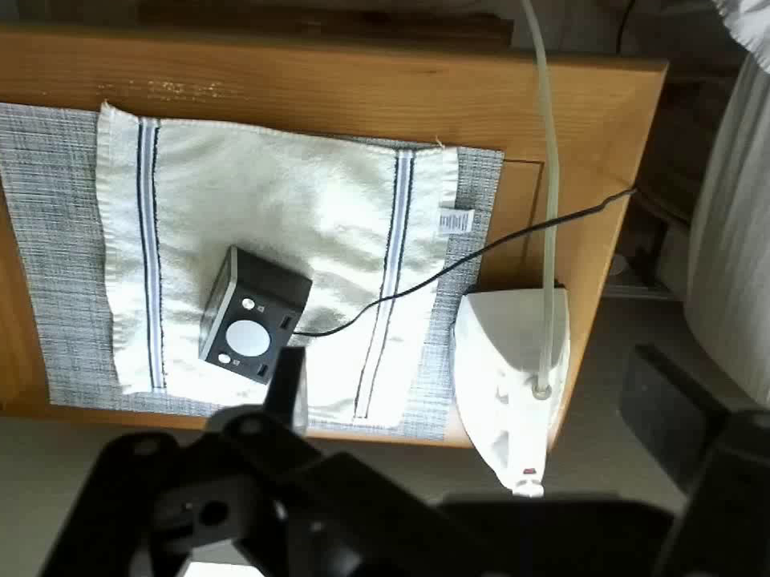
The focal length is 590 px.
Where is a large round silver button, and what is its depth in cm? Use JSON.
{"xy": [247, 337], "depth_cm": 52.3}
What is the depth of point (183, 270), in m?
0.572
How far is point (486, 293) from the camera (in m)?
0.531
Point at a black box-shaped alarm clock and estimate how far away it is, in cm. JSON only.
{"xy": [258, 293], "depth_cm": 50.5}
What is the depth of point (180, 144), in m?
0.512
